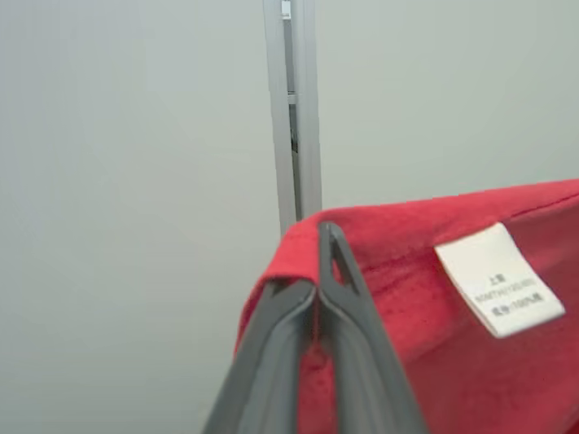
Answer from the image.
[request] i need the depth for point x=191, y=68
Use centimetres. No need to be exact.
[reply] About 59 centimetres.
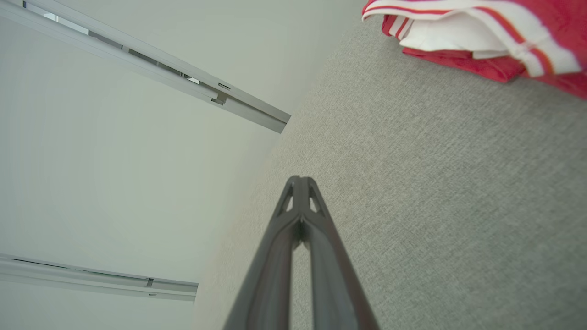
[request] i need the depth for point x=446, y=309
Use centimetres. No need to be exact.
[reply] About 12 centimetres.
